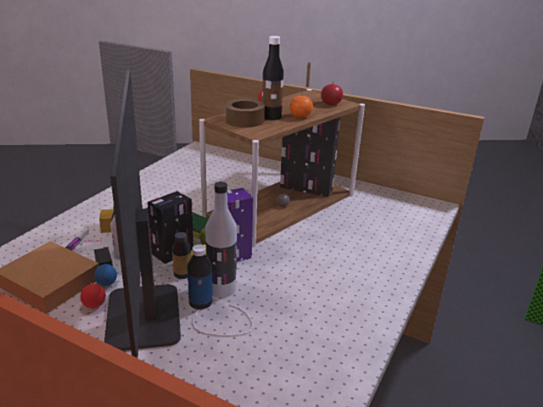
ok so the bottle at (221, 244) and the spot at pixel (533, 320), which one is further away from the camera in this shot
Reply in plain English. Answer: The spot at pixel (533, 320) is the farther one.
What's the 3D distance the bottle at (221, 244) to the spot at pixel (399, 156)? Reply in plain English. Answer: They're about 87 centimetres apart.
Need depth of the ball at (105, 275) from the camera. Reply in plain English. Answer: Depth: 132 centimetres.
What is the true 3D distance from the box at (47, 275) to the ball at (105, 275)? Reply in plain English. Answer: That's roughly 14 centimetres.
Given 170 centimetres, is the box at (47, 275) nearer the camera than that? (yes/no) Answer: Yes
How far off is the spot at pixel (185, 244) from whoever took this picture? Reply in plain English. Answer: The spot at pixel (185, 244) sits about 135 centimetres away.
Where along the depth axis is the spot at pixel (427, 332), counting from the camera? Reply in plain English. Answer: The spot at pixel (427, 332) sits about 210 centimetres away.
Check which of the spot at pixel (46, 283) and the spot at pixel (399, 156) is farther from the camera. Reply in plain English. Answer: The spot at pixel (399, 156) is deeper.
